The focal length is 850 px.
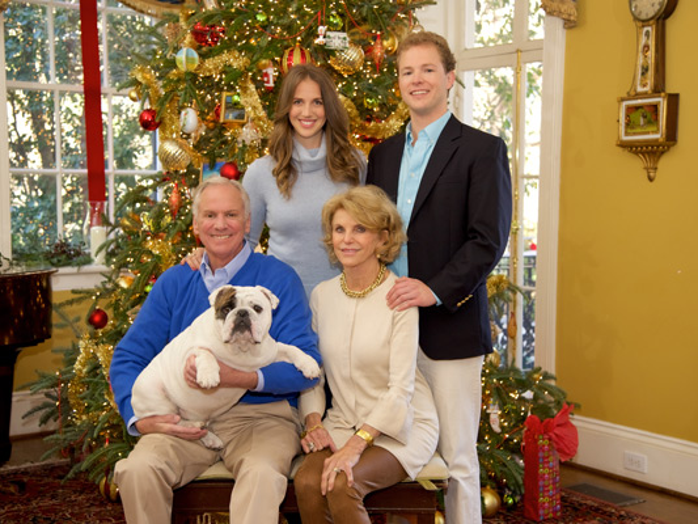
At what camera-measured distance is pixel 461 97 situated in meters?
5.44

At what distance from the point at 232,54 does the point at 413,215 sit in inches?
57.6

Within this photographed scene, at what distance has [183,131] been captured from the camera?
12.3ft

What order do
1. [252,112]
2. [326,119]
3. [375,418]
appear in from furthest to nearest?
[252,112], [326,119], [375,418]

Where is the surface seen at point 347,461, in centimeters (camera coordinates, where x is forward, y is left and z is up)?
(236, 0, -56)

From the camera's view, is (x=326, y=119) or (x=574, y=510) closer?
(x=326, y=119)

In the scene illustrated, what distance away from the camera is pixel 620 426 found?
4.46 m

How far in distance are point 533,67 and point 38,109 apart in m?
3.17

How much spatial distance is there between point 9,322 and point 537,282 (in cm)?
281

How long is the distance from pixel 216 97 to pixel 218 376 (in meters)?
1.92

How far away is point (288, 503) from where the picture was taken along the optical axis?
2.49m

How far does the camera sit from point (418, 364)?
2.73m

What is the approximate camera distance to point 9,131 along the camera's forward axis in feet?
17.8

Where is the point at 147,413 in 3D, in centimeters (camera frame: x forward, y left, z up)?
(246, 59, -44)

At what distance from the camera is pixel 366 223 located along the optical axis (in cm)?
251

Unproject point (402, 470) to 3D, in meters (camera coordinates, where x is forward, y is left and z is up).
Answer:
(2.45, -0.16, -0.60)

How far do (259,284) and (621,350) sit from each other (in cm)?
251

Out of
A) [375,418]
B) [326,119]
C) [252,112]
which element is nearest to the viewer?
[375,418]

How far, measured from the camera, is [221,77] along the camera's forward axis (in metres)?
3.84

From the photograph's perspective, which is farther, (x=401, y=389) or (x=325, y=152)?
(x=325, y=152)

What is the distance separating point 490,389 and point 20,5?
3839 mm

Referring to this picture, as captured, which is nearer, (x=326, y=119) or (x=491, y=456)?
(x=326, y=119)

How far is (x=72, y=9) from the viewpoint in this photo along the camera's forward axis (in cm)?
561
